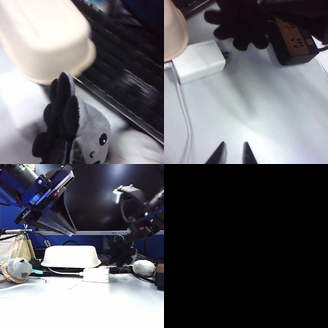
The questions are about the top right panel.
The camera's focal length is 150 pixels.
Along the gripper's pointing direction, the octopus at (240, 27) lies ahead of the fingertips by 6 inches.
